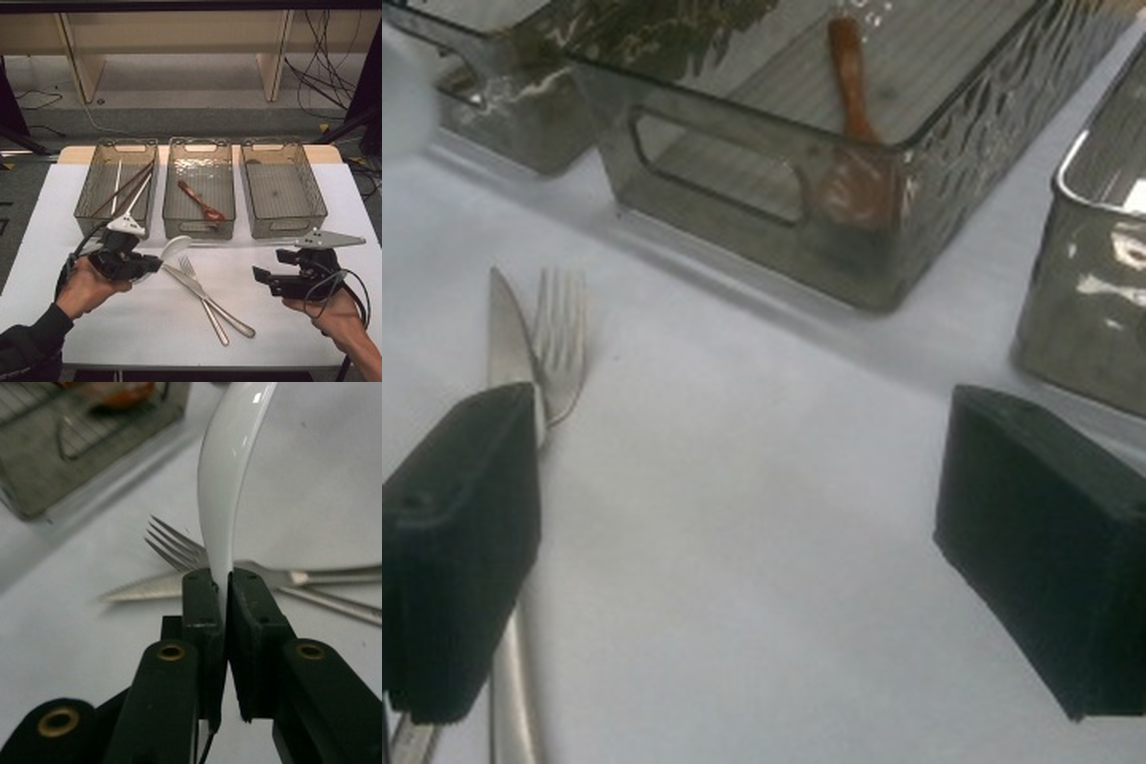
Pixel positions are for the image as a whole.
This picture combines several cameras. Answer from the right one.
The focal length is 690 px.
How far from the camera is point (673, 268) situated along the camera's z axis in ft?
0.98

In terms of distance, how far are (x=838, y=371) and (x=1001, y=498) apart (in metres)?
0.17

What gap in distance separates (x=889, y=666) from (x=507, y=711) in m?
0.11

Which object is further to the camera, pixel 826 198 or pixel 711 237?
pixel 711 237

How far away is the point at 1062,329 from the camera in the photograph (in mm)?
226

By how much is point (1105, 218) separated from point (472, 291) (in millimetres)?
248

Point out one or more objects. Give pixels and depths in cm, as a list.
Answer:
- fork (561,329): 28.0 cm
- knife (511,338): 26.9 cm

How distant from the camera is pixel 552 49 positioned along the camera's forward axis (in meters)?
0.31

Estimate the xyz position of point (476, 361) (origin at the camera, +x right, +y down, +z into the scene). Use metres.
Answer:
(-0.121, -0.009, 0.278)

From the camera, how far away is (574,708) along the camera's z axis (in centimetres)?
19.6

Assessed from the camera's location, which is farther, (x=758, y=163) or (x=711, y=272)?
(x=758, y=163)

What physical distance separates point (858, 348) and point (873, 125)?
0.13 meters

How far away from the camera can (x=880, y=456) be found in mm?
238

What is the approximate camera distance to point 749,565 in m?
0.22

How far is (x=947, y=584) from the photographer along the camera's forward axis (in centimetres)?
21.2

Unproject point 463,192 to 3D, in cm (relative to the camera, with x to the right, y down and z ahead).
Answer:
(-15.8, -10.0, 34.7)

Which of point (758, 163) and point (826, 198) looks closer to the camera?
point (826, 198)

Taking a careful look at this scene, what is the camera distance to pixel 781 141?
23.2 centimetres
